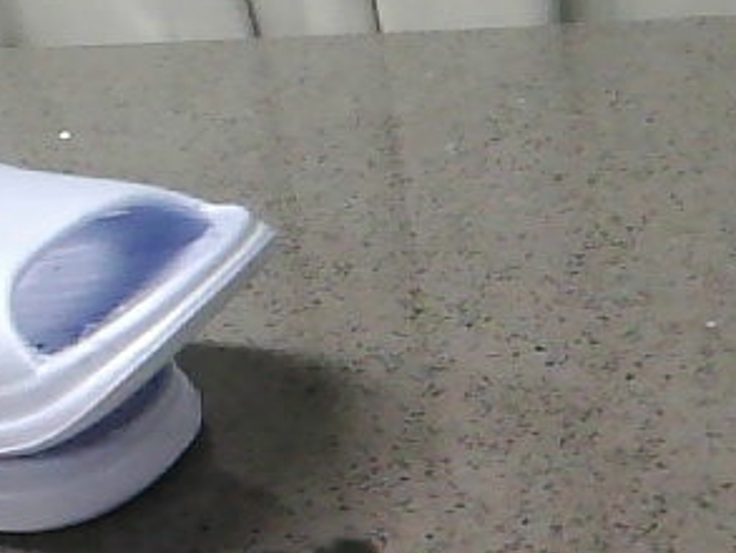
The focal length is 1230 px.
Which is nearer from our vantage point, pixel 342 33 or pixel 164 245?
pixel 164 245

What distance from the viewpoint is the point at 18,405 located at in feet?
0.998

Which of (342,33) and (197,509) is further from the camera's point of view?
(342,33)

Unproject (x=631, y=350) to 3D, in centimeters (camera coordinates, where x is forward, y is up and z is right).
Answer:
(37.8, -2.3, 8.0)

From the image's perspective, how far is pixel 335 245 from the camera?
0.468 metres

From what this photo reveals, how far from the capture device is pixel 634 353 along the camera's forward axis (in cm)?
37.6

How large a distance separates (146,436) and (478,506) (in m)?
0.096

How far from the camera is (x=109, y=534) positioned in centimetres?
34.4

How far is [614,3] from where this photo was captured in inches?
24.56

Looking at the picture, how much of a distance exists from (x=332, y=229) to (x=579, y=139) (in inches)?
4.34

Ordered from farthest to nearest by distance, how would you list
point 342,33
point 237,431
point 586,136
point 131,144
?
point 342,33, point 131,144, point 586,136, point 237,431

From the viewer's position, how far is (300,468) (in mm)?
355

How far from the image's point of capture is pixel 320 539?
1.076 feet

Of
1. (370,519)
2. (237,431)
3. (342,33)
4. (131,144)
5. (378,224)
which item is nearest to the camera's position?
(370,519)

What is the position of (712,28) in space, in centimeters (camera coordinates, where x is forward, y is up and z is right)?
(58.1, 11.4, 15.8)

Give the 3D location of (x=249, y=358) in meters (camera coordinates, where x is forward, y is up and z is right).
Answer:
(0.410, -0.027, -0.040)

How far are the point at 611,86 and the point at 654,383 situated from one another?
219 mm

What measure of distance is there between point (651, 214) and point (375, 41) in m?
0.246

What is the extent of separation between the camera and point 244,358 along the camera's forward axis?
410mm

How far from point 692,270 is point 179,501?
18.4 cm

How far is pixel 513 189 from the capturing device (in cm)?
48.1

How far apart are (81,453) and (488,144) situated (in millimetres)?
250

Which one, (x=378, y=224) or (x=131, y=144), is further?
(x=131, y=144)
